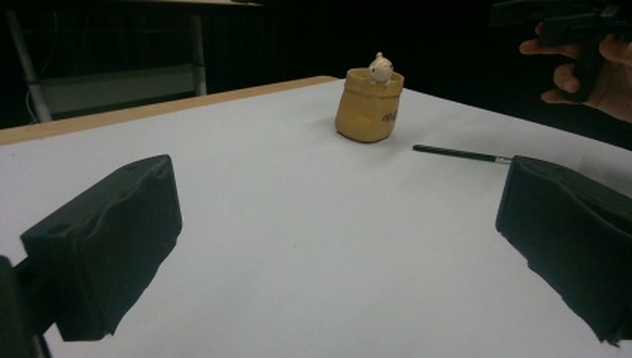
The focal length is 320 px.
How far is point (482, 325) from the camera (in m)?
0.19
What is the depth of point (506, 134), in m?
0.50
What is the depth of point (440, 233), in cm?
27.0
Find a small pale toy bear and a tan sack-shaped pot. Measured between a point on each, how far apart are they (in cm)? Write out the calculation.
Small pale toy bear: at (380, 67), depth ≈ 36.4 cm
Tan sack-shaped pot: at (370, 100), depth ≈ 39.1 cm
Offset in the image plane ≈ 3.1 cm
Depth offset = 39.1 - 36.4 = 2.7 cm
Total distance = √(offset in the image plane² + depth offset²) = √(3.1² + 2.7²) = 4.1 cm
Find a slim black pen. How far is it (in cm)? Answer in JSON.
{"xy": [422, 148], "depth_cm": 41.5}
